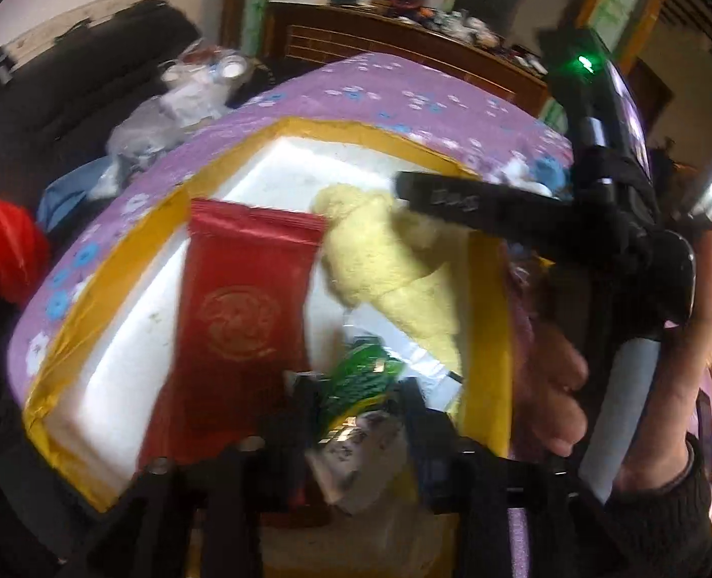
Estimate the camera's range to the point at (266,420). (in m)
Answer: 0.09 m
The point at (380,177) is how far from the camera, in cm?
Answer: 27 cm
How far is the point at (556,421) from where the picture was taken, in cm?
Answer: 11 cm
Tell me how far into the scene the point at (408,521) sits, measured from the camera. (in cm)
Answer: 11 cm
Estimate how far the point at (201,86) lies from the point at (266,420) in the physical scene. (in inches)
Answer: 41 in
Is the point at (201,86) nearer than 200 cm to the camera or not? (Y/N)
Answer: Y
